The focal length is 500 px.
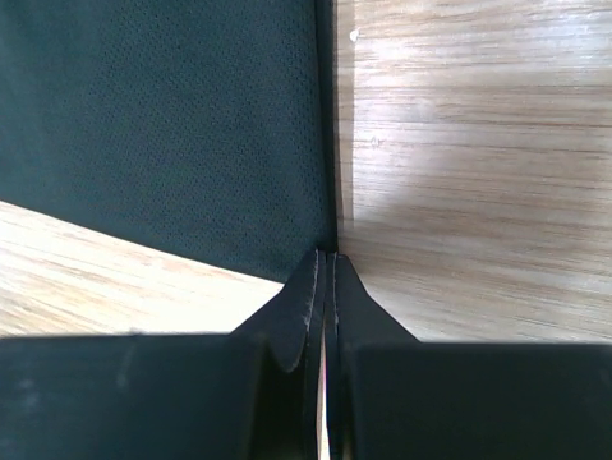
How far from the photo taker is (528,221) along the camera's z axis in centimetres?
11.5

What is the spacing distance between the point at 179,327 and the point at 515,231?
145 mm

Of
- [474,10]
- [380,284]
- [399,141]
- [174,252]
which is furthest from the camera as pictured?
[174,252]

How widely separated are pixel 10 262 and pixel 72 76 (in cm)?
14.5

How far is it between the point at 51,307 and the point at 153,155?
145 millimetres

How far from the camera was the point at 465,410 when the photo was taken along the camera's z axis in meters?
0.032

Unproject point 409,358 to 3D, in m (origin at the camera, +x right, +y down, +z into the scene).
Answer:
(0.007, 0.009, 0.034)

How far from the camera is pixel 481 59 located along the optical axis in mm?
107

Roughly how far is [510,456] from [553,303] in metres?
0.101

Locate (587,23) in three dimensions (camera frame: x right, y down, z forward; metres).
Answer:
(0.056, -0.041, 0.094)

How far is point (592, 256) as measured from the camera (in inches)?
4.33

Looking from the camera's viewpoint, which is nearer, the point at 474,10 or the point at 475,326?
the point at 474,10

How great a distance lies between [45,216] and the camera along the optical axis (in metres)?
0.239

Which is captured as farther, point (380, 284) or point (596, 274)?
point (380, 284)

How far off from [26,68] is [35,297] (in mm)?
135

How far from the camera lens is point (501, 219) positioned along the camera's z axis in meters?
0.118

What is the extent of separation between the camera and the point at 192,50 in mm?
144

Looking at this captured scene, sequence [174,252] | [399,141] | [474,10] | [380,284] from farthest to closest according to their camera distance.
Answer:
1. [174,252]
2. [380,284]
3. [399,141]
4. [474,10]

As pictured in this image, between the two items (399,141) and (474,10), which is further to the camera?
(399,141)

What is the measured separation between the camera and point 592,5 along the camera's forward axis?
92 millimetres

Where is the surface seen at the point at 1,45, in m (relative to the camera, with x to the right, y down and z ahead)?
(-0.117, -0.071, 0.194)

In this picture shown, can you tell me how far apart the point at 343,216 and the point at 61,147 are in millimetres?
121

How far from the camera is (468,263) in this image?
0.128 m
